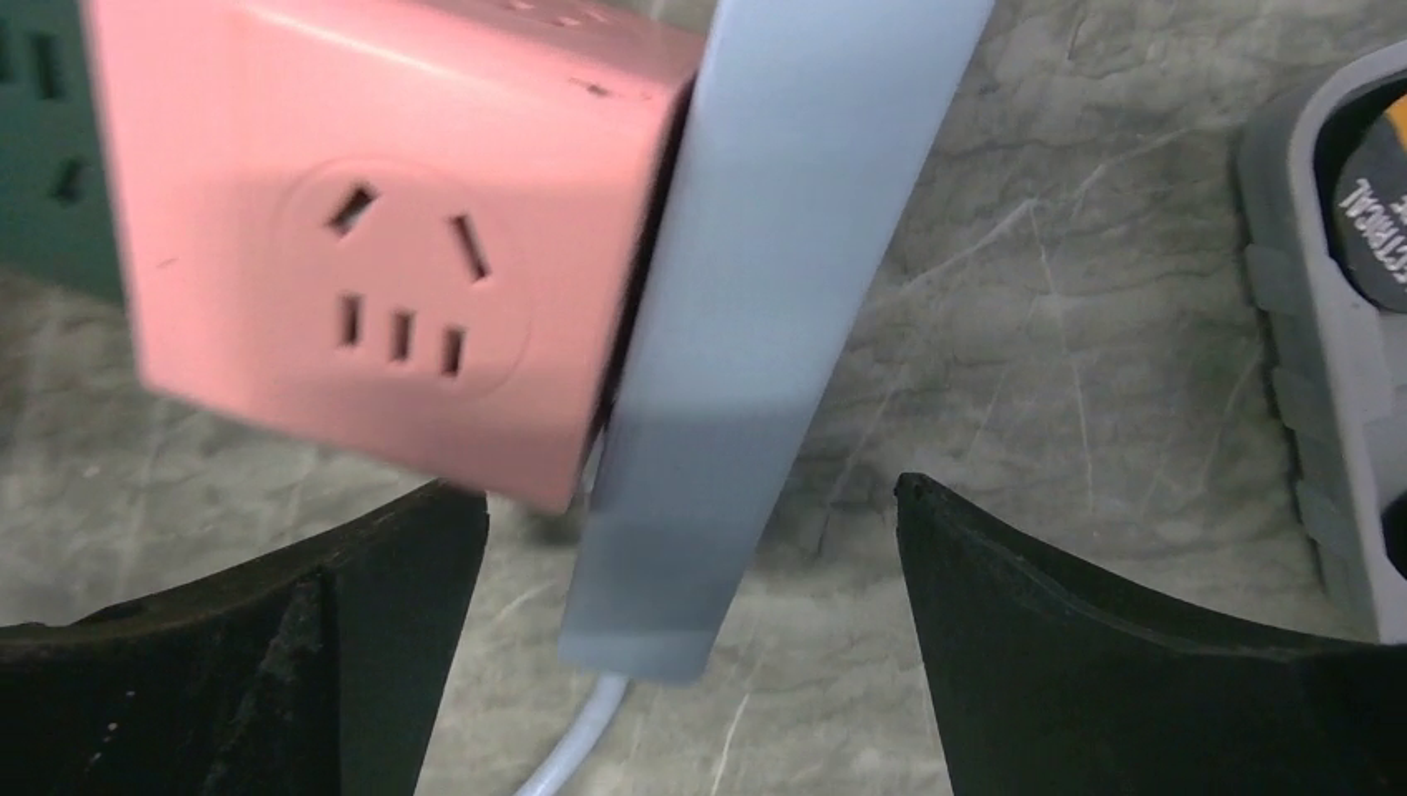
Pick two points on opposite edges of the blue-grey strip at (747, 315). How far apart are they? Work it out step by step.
True size ~ 2.6 cm
Edge pixels: (652, 274), (838, 355)
Size in the image = sqrt((838 - 652)**2 + (355 - 274)**2) = 203 px
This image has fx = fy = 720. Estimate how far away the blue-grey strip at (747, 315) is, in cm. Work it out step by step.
Depth = focal length * true size / size in the image = 720 * 2.6 / 203 = 9.2 cm
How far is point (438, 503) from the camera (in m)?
0.124
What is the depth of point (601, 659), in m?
0.130
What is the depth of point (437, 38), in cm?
7.1
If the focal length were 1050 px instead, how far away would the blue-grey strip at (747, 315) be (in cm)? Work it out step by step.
Depth = focal length * true size / size in the image = 1050 * 2.6 / 203 = 13.4 cm
